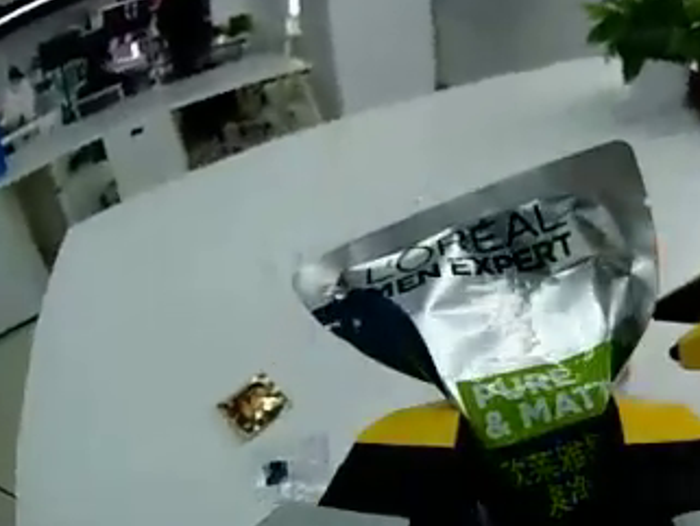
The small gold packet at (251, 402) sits 43.4 centimetres from the camera.
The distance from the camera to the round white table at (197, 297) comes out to 61.2 centimetres.
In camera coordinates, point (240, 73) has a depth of 258.2 centimetres.
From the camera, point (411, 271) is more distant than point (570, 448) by 3.3 centimetres.
